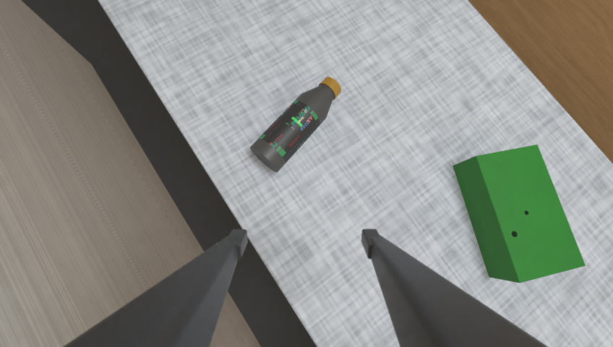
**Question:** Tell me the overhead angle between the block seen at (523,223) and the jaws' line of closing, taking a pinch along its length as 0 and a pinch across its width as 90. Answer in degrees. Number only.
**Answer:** 79

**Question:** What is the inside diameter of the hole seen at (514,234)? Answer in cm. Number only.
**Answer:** 0.7

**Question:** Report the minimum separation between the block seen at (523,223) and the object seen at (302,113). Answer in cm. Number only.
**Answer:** 19.2

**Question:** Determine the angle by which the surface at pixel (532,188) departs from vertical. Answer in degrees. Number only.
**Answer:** 90

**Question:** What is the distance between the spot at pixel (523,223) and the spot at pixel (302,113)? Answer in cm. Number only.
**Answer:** 30.2

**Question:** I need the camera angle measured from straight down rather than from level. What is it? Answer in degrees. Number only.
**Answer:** 14

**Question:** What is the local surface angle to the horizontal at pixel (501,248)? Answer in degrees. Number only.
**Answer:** 90

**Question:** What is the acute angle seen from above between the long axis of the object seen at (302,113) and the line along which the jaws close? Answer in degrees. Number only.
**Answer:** 50

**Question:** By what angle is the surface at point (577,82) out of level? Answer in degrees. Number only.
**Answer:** 90

